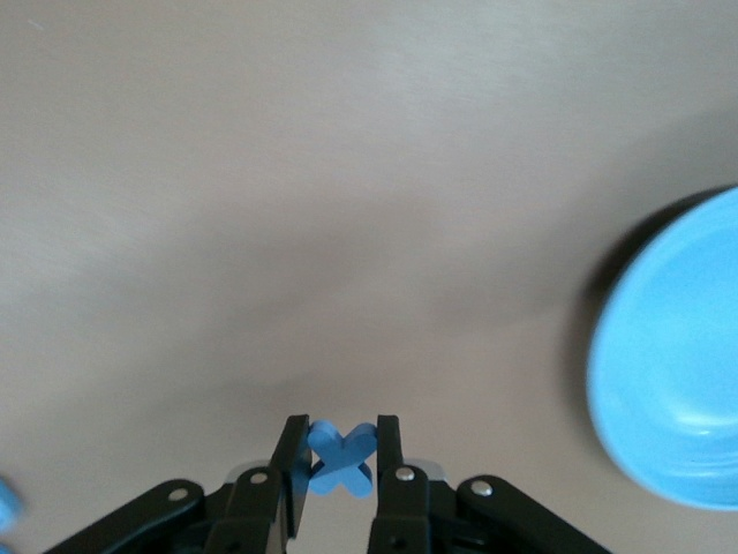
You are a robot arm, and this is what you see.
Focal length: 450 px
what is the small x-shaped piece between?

the two black gripper fingers

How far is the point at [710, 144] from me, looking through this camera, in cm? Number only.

23.8

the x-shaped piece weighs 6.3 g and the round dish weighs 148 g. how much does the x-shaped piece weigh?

the x-shaped piece weighs 6.3 g.

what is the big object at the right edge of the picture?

it's a round blue dish, like a plate or bowl.

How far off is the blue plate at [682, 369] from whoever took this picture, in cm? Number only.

26.3

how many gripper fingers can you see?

two

